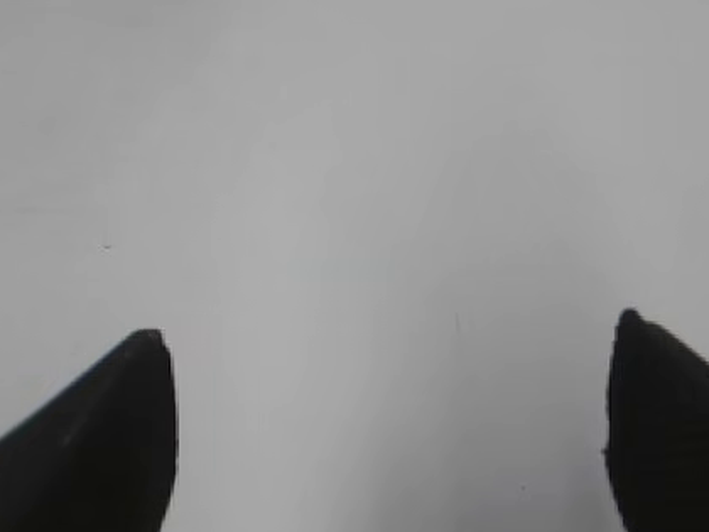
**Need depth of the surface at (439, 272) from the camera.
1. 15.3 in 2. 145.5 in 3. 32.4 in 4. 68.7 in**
1

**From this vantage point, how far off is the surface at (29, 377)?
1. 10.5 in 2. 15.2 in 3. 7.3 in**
2

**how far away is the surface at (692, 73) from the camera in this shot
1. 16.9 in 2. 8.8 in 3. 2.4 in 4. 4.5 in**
1

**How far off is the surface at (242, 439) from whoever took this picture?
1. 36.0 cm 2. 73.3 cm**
1

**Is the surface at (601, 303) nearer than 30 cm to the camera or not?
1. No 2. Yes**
1

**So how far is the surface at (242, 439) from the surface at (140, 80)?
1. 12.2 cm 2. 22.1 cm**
2

